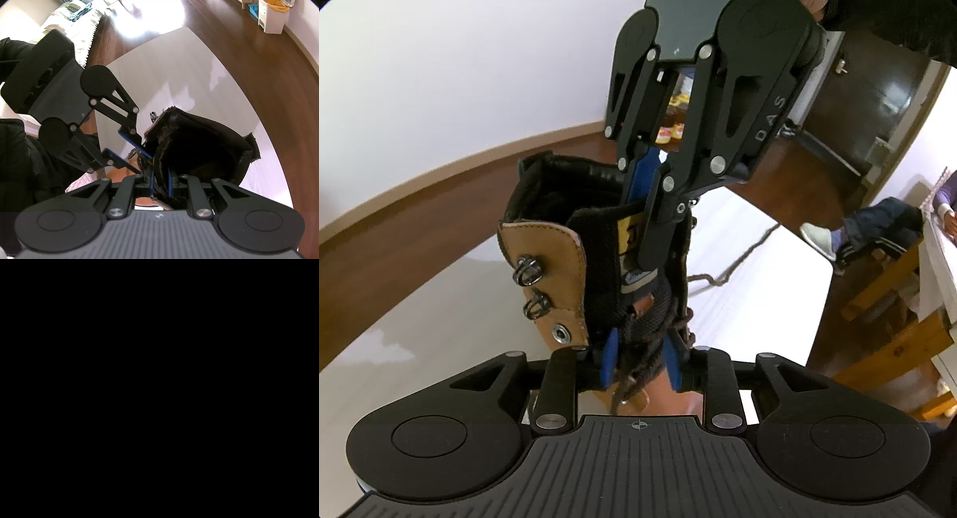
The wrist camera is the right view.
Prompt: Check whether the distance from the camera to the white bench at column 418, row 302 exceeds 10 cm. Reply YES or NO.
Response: YES

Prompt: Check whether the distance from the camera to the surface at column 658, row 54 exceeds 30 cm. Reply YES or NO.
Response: NO

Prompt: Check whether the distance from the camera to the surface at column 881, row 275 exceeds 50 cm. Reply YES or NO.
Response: YES

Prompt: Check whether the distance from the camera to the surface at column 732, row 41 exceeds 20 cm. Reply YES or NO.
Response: NO

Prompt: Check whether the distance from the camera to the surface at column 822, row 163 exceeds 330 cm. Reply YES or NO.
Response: NO

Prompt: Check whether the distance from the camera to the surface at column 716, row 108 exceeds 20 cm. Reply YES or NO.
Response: NO

